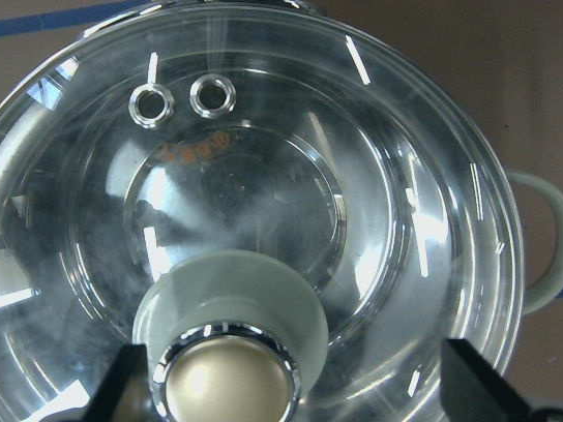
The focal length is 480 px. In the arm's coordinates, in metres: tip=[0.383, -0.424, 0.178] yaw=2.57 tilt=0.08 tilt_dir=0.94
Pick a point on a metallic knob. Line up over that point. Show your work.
Metallic knob: at (228, 380)
Spot straight below the gripper: (291, 350)
Offset right in the image ≈ -0.020 m
Offset up in the image ≈ 0.001 m
Image right, in the arm's axes = (cos(yaw), sin(yaw)) = (cos(2.57), sin(2.57)) = (-0.841, 0.541)
Image up, in the arm's axes = (-sin(yaw), cos(yaw)) = (-0.541, -0.841)
Move = offset right × image right + offset up × image up = -0.020 × (-0.841, 0.541) + 0.001 × (-0.541, -0.841) = (0.016, -0.012) m
Target = tip + move = (0.383, -0.424) + (0.016, -0.012) = (0.399, -0.436) m
Length of the move = √(0.016² + (-0.012)²) = 0.02000 m
Lined up before the move (within 0.02 m)? 0.02000 ≥ 0.02, so no
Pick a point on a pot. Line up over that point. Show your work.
Pot: at (338, 233)
Spot straight below the gripper: (291, 350)
Offset right in the image ≈ 0.031 m
Offset up in the image ≈ 0.011 m
Image right, in the arm's axes = (cos(yaw), sin(yaw)) = (cos(2.57), sin(2.57)) = (-0.841, 0.541)
Image up, in the arm's axes = (-sin(yaw), cos(yaw)) = (-0.541, -0.841)
Move = offset right × image right + offset up × image up = 0.031 × (-0.841, 0.541) + 0.011 × (-0.541, -0.841) = (-0.032, 0.008) m
Target = tip + move = (0.383, -0.424) + (-0.032, 0.008) = (0.351, -0.416) m
Length of the move = √((-0.032)² + 0.008²) = 0.033 m
Lined up before the move (within 0.02 m)? 0.033 ≥ 0.02, so no
